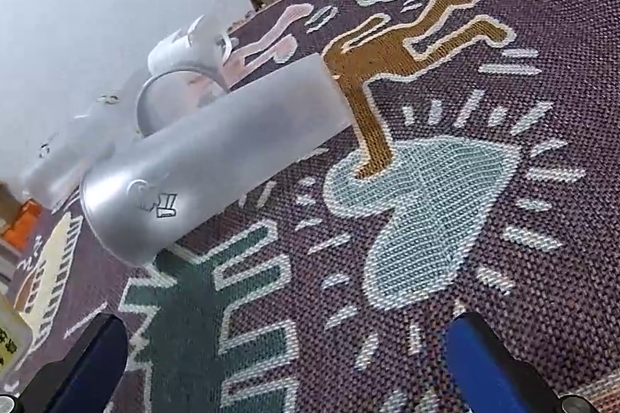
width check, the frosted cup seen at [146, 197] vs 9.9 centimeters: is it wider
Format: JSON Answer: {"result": false}
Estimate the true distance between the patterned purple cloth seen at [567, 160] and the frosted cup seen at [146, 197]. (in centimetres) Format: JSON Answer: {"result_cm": 24}
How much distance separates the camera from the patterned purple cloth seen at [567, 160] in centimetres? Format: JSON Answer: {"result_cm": 17}
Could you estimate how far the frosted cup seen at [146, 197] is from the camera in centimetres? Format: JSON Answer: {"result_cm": 26}
